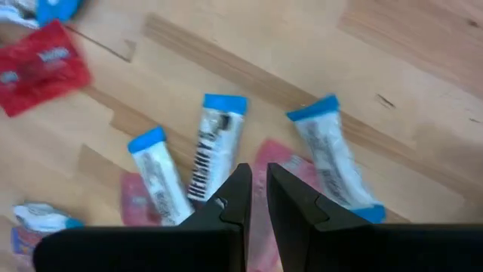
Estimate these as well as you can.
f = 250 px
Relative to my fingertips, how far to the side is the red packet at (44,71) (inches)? Left by 7.1 inches
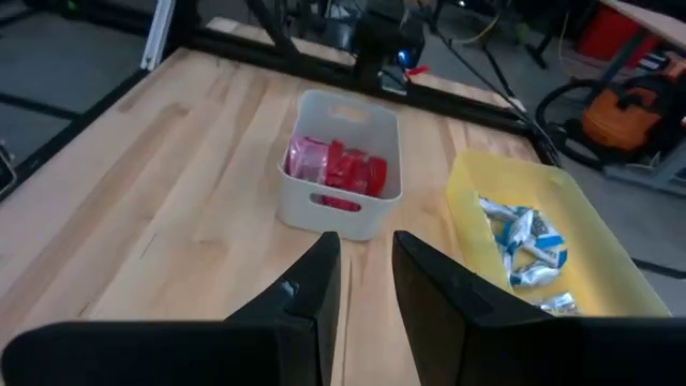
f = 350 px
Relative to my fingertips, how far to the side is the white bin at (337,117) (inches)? Left by 0.6 inches
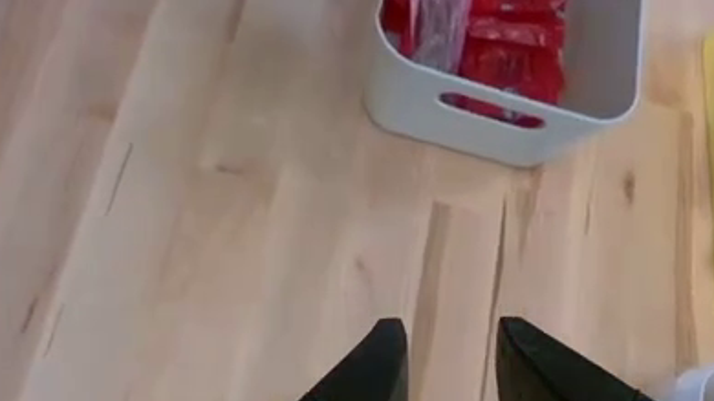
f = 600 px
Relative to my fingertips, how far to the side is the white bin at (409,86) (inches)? Left by 0.4 inches
